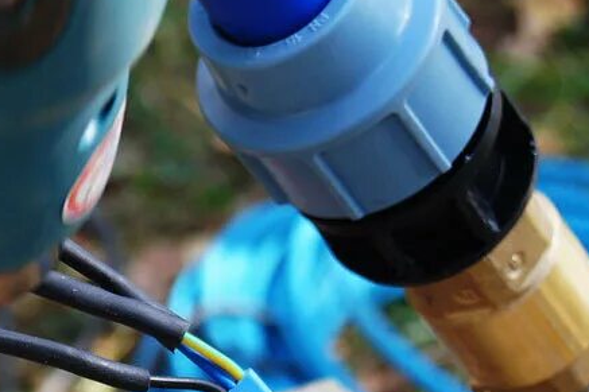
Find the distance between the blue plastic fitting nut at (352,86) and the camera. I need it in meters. 0.641 m.
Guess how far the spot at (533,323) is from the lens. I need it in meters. 0.681 m.
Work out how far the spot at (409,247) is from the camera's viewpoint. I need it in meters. 0.671 m.
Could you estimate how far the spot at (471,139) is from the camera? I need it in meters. 0.658 m.
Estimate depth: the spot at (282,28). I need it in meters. 0.641 m.
